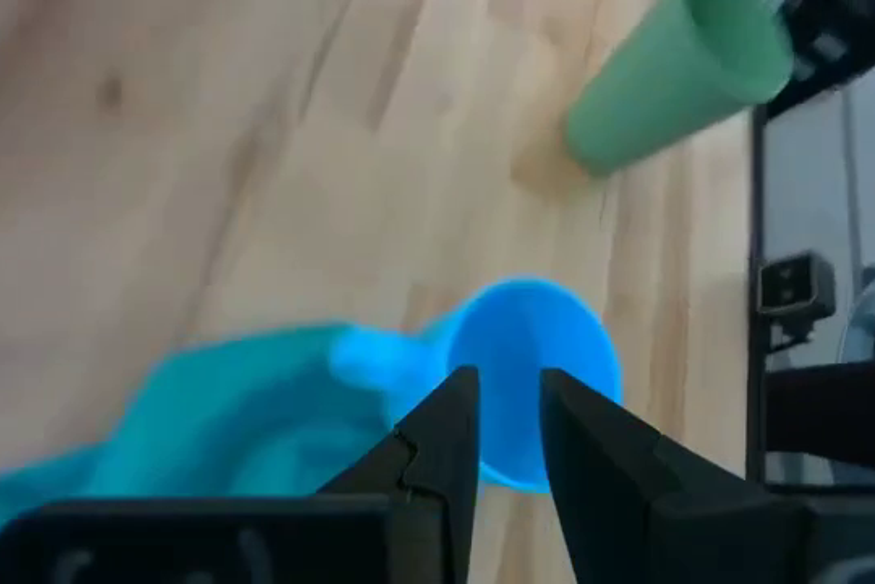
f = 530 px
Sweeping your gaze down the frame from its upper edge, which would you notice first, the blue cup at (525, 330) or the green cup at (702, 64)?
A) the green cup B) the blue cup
A)
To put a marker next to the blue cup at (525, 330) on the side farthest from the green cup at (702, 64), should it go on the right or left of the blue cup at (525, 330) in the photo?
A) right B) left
B)
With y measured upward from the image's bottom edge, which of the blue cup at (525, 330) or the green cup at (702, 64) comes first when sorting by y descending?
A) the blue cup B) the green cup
B)
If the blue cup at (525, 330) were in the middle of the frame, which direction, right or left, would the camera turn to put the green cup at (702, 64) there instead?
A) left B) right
B)
